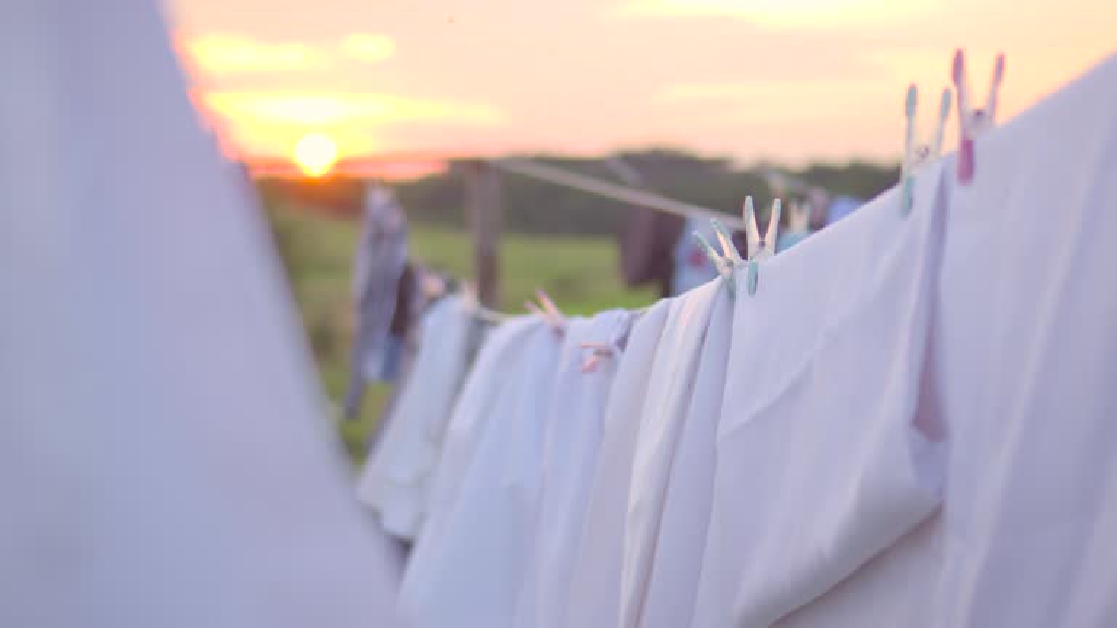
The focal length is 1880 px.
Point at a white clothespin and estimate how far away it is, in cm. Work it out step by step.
Location: (973, 115)
Endpoints: (965, 183), (998, 54)
Size in pixels = √((998 − 965)² + (183 − 54)²) = 133 px
Real size ≈ 7.5 cm
Distance = focal length × real size ÷ size in pixels = 1880 × 7.5 ÷ 133 = 106.0 cm
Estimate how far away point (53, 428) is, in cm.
88.8
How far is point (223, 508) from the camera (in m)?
0.907
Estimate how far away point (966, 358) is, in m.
1.058
